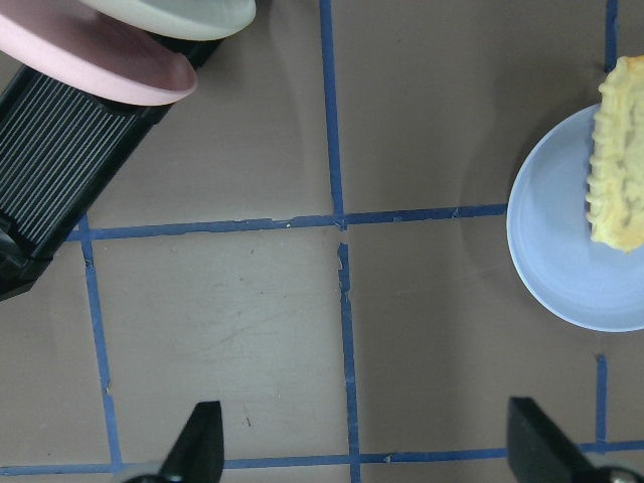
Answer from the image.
The z-distance from the camera to point <417, 273> is 434mm.
The straight-line distance between point <499, 297> and point <211, 312> is 271mm.
Looking through the camera, point <14, 357> is about 454mm away.
The camera sees point <589, 224> at a depth of 422mm.
Point <499, 297> has a depth from the camera of 437mm.
Point <11, 380> sits 458mm from the camera.
